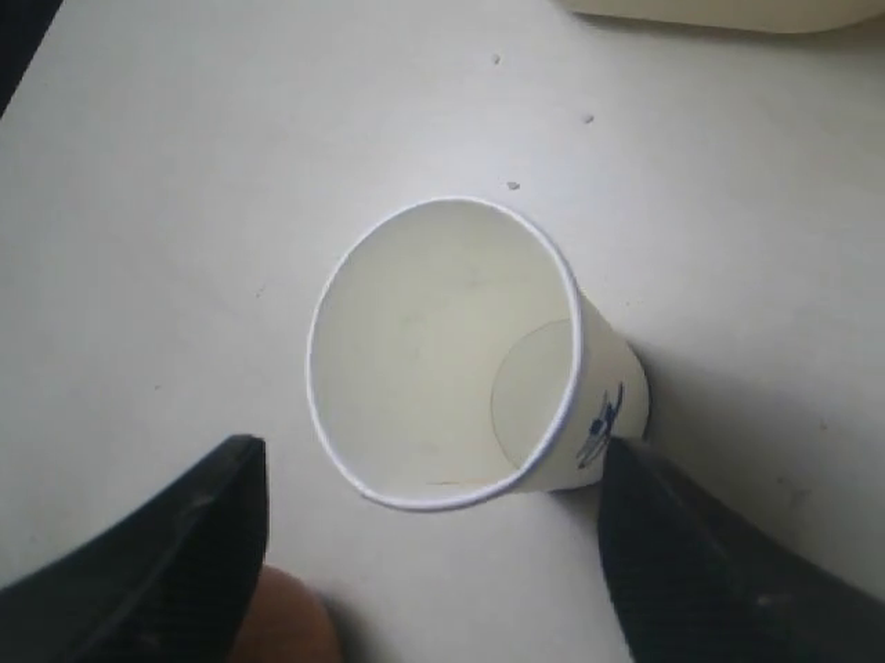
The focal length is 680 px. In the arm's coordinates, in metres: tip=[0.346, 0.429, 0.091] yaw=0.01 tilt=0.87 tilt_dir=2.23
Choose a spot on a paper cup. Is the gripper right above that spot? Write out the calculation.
Paper cup: pixel (468, 379)
Where the gripper would land: (495, 487)
Gap right in the image ≈ -0.052 m
Gap up in the image ≈ 0.039 m
Image right, in the arm's axes = (cos(yaw), sin(yaw)) = (cos(0.01), sin(0.01)) = (1.000, 0.010)
Image up, in the arm's axes = (-sin(yaw), cos(yaw)) = (-0.010, 1.000)
Move = gap right × image right + gap up × image up = -0.052 × (1.000, 0.010) + 0.039 × (-0.010, 1.000) = (-0.052, 0.038) m
New position = tip + move = (0.346, 0.429) + (-0.052, 0.038) = (0.294, 0.467) m
Distance to move = √((-0.052)² + 0.038²) = 0.064 m
Lined up (within 0.02 m)? 0.064 ≥ 0.02, so no
